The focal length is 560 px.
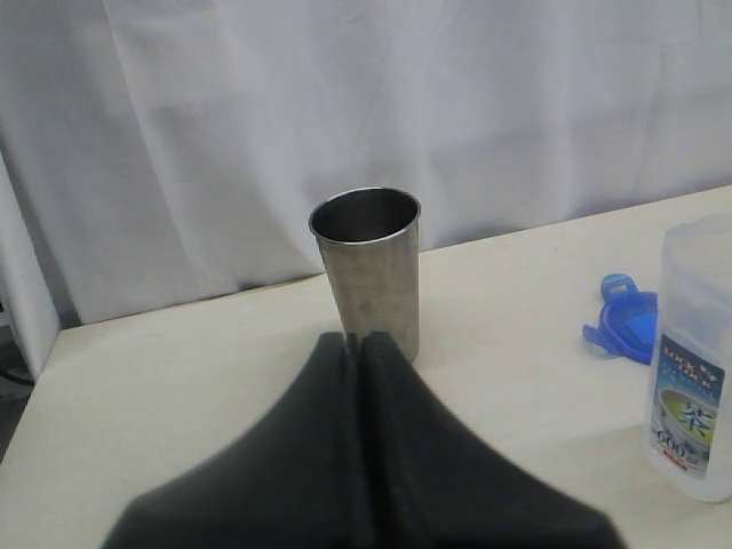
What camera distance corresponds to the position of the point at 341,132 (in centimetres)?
57.0

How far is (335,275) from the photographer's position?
1.478ft

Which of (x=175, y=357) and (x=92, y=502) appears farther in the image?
(x=175, y=357)

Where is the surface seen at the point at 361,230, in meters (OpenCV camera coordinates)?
(-0.002, -0.017, 0.512)

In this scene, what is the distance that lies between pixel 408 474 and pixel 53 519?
473 mm

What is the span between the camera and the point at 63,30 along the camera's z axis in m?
0.473

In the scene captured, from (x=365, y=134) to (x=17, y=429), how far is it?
42.7 cm

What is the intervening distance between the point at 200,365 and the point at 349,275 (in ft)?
0.690

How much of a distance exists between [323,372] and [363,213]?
0.418 metres

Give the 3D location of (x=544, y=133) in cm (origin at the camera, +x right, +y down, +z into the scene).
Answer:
(19.5, -12.4, 61.1)

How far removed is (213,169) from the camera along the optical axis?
559 mm

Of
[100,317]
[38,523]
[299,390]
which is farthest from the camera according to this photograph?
[100,317]

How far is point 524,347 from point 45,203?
0.472 m

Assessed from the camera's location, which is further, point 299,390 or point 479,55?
point 479,55

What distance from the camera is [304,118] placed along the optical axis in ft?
1.819

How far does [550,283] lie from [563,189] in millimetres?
133

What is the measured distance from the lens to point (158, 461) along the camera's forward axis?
46.3 cm

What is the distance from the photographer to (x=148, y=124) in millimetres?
525

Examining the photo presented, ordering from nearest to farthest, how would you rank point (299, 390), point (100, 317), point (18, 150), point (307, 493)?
point (307, 493), point (299, 390), point (18, 150), point (100, 317)

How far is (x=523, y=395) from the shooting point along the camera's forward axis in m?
0.462

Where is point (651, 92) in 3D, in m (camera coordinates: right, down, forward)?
(0.307, -0.168, 0.610)

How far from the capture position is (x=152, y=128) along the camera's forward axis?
52.8cm
